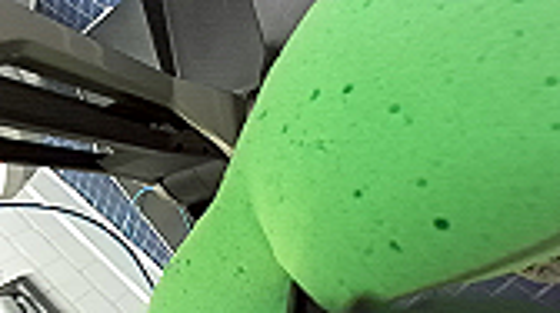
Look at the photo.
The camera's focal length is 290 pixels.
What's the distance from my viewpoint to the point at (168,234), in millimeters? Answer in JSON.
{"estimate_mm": 534}

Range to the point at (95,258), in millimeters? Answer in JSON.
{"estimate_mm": 949}

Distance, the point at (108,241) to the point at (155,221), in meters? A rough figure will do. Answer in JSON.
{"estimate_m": 0.63}

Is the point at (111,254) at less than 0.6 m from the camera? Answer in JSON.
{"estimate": false}

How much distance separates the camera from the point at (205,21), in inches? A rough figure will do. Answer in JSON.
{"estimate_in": 19}

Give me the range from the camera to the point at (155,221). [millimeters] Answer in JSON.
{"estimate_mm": 543}

